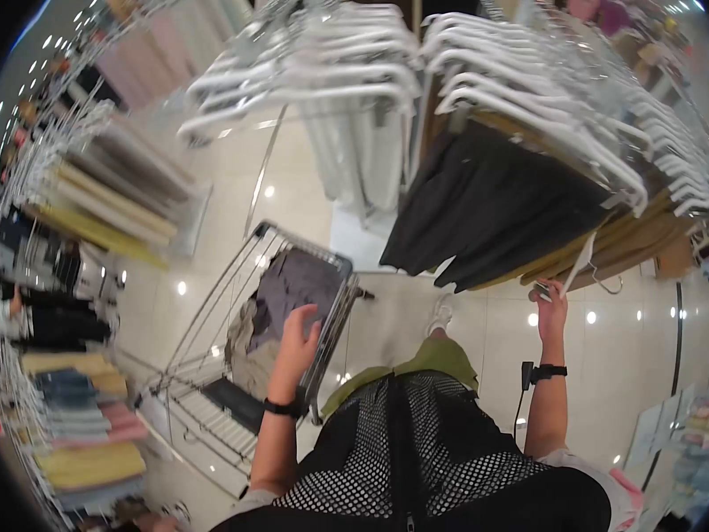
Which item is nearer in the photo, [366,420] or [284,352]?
[366,420]

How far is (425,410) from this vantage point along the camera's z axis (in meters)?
0.36

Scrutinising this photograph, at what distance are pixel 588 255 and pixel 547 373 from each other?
0.904 ft

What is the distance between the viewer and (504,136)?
0.32 meters

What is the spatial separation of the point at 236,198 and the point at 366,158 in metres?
1.16

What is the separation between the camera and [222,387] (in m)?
0.85

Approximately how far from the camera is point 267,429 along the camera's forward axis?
1.353 ft

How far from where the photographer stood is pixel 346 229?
1.57 meters

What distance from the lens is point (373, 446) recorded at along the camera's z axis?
0.29m

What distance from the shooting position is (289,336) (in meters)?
0.50

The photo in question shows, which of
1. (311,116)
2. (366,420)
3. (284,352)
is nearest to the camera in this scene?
(366,420)

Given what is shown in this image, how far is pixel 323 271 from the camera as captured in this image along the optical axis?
1004 millimetres

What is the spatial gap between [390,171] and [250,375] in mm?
995

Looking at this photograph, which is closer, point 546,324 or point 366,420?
point 366,420

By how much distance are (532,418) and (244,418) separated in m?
0.86

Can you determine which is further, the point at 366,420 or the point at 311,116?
the point at 311,116

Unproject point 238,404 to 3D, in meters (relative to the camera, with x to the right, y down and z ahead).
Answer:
(-0.424, 0.495, 0.832)

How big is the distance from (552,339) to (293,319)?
580 millimetres

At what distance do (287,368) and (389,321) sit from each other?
1075 mm

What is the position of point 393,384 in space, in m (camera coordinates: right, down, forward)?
(0.065, 0.206, 0.440)

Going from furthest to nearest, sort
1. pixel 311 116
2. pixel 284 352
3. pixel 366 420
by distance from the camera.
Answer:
1. pixel 311 116
2. pixel 284 352
3. pixel 366 420

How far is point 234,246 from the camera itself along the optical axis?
1725 millimetres

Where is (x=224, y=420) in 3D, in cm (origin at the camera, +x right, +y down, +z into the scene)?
(-43.8, 51.0, 72.9)
